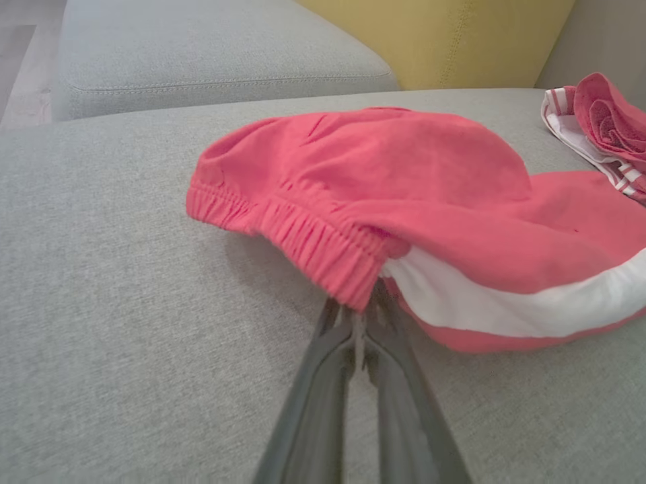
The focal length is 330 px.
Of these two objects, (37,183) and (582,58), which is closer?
(37,183)

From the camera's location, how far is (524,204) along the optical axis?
186mm

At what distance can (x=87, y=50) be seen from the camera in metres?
0.49

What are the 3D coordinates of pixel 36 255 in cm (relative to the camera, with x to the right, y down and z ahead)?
(-14.8, 0.7, 18.1)

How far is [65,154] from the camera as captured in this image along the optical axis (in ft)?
0.83

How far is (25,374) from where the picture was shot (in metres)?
0.14

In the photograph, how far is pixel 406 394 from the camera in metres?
0.06

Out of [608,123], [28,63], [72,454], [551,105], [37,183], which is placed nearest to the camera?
[72,454]

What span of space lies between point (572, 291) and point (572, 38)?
76.8cm

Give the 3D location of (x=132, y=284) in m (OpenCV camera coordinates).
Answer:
(-0.094, 0.021, 0.170)

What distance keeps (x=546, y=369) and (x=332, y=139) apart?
0.514 feet

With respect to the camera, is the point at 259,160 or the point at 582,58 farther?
the point at 582,58

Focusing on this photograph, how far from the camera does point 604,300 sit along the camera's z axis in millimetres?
143

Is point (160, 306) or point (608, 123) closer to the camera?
point (160, 306)

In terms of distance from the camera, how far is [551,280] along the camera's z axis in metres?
0.13

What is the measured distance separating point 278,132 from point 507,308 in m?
0.14

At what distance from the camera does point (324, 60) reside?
1.850 ft

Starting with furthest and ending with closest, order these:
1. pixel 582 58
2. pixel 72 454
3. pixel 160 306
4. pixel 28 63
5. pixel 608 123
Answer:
pixel 28 63 → pixel 582 58 → pixel 608 123 → pixel 160 306 → pixel 72 454

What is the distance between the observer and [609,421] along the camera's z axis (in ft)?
0.46

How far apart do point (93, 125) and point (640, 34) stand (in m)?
0.85

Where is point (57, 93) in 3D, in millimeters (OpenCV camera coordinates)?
(-353, -199, 469)

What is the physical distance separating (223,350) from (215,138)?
190 millimetres

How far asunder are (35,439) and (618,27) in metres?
0.92
